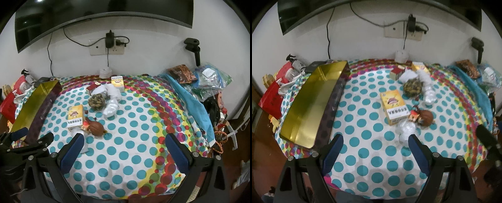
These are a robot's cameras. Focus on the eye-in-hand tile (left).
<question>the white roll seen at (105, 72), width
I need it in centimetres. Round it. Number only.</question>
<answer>6</answer>
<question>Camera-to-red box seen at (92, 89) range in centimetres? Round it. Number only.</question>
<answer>37</answer>
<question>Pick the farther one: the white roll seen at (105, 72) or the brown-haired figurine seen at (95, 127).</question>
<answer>white roll</answer>
